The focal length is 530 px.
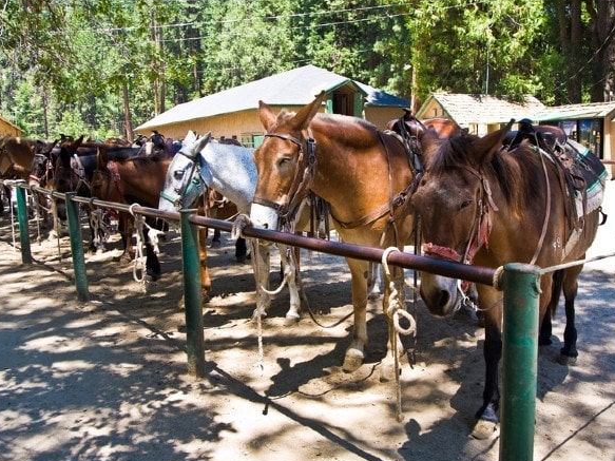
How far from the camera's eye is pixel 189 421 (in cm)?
346

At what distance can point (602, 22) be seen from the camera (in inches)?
895

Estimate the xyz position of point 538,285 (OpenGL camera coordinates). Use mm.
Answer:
(734, -174, -1659)

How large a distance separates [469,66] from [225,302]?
68.3 feet

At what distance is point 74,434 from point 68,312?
282cm

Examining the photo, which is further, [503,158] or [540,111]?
[540,111]

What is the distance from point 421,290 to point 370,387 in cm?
158

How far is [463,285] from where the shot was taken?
13.8 feet

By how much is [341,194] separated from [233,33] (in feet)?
147

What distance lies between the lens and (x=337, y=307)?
20.1 feet

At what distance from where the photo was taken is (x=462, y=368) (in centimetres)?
430

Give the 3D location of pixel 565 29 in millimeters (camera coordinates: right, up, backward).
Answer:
(13234, 10316, -26651)

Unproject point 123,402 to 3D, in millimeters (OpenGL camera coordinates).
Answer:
(-1290, -1209, -3744)

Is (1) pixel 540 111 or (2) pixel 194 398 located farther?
(1) pixel 540 111

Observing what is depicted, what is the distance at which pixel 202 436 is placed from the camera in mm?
3286

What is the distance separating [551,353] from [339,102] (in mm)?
21811

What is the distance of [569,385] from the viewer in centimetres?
389

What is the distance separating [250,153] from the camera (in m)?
6.28

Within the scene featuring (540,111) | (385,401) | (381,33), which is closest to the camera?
(385,401)

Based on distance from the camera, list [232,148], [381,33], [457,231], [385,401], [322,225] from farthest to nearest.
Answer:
[381,33] > [232,148] > [322,225] > [385,401] > [457,231]

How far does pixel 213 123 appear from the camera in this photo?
99.9ft

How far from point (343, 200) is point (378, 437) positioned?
167 cm

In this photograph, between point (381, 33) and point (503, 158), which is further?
point (381, 33)
